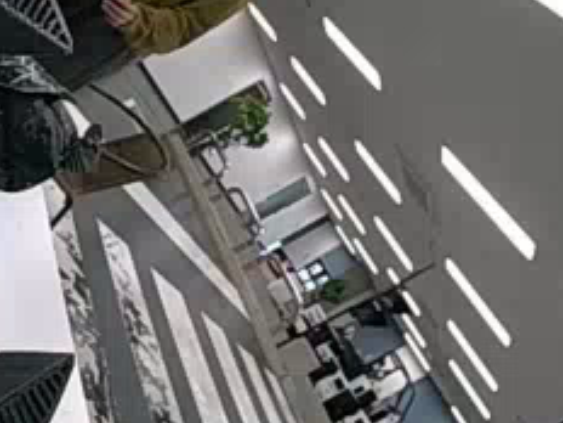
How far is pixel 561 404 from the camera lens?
567.7 cm

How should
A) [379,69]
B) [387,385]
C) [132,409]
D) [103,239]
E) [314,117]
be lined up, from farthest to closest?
[387,385] > [314,117] > [379,69] > [103,239] > [132,409]

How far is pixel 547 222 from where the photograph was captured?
151.56 inches

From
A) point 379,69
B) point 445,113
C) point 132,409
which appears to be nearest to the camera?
point 132,409

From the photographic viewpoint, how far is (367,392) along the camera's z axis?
9.46 m

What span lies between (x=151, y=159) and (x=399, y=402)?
870.4cm

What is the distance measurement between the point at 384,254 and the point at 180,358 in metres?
4.76

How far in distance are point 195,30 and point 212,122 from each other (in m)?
6.14

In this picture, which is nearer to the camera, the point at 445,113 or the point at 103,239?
the point at 103,239

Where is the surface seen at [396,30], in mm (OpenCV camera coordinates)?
(975, -1537, 4460)

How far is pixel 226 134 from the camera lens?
7774 millimetres

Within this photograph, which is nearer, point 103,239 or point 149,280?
point 103,239

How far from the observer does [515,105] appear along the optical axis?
3395mm

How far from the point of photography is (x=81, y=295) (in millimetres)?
2547

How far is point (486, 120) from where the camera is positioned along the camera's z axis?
3865 mm

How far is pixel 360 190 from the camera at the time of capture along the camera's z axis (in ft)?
24.62

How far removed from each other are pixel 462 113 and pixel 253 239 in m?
4.43

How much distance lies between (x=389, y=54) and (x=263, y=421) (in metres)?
3.50

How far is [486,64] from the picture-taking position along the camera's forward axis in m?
3.46

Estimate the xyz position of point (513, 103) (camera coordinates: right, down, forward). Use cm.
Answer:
(149.5, -70.0, 342.3)

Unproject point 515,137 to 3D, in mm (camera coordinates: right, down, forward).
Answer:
(1588, -505, 3607)

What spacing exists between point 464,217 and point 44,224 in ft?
16.94

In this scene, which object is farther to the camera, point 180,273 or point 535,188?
point 180,273
